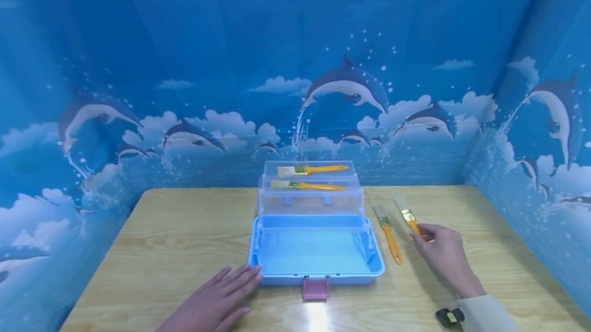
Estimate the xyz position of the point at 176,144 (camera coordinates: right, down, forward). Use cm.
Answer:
(-30.9, -6.2, 64.0)

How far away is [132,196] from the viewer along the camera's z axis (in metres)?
0.70

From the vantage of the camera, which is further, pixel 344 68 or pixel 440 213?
pixel 440 213

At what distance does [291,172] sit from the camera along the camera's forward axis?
65.5 cm

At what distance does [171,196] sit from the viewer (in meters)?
0.72

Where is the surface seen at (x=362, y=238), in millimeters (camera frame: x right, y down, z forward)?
(167, 198, 629)

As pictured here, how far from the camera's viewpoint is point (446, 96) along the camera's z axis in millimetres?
576

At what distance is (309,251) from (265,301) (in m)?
0.15

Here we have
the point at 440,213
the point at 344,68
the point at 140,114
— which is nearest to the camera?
the point at 344,68

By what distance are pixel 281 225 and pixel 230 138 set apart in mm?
279

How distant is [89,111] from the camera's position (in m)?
0.53

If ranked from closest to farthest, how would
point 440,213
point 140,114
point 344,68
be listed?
point 344,68 → point 140,114 → point 440,213

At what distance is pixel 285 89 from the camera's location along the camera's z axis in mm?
549

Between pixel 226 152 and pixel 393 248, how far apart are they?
1.611 feet

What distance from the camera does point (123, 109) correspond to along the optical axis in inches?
22.55

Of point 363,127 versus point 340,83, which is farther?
point 363,127

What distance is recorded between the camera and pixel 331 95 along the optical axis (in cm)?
56.4

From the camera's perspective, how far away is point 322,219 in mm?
659

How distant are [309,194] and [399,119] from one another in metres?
0.32

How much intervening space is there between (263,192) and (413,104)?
0.41m

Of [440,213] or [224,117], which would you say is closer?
[224,117]

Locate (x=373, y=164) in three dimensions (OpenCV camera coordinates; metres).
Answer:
(0.217, -0.005, 0.709)

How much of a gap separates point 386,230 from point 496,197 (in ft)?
1.08
